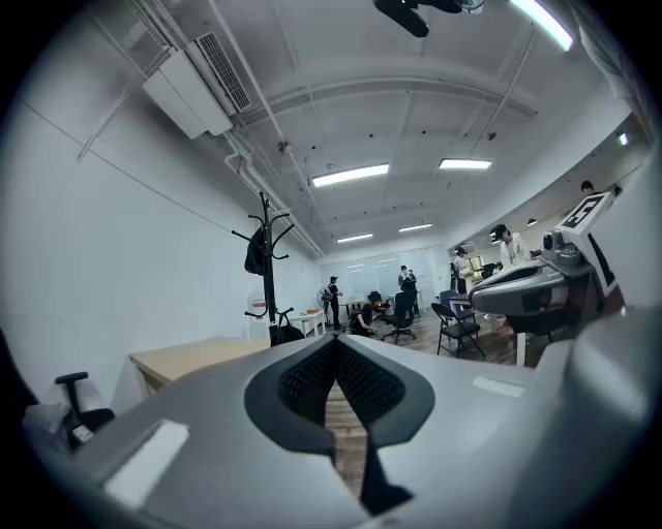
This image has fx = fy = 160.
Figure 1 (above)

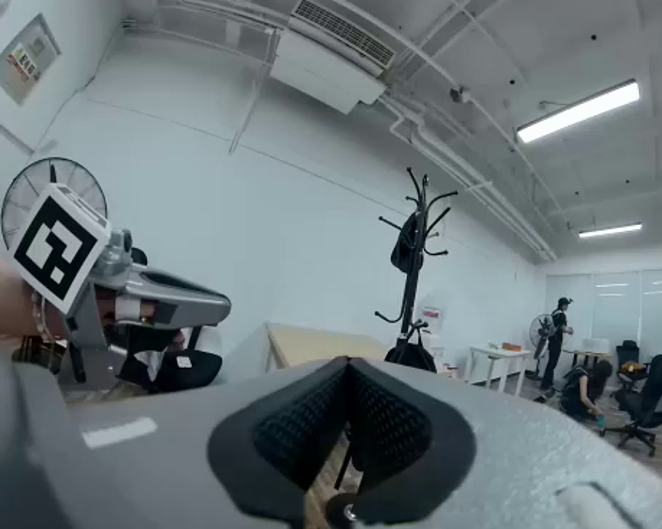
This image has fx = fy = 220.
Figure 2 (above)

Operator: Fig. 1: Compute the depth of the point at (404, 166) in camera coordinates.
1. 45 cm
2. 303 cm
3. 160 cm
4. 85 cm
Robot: 2
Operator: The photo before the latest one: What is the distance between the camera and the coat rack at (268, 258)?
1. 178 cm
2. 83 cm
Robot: 2
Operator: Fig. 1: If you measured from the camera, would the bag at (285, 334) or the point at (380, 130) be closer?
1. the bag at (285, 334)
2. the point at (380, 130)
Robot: 1
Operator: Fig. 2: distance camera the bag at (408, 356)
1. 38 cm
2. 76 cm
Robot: 2
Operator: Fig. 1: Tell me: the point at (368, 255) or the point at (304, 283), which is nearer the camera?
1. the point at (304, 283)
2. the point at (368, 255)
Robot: 1
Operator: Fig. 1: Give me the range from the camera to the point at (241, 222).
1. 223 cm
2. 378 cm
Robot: 1
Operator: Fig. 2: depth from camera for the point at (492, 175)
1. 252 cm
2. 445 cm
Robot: 1
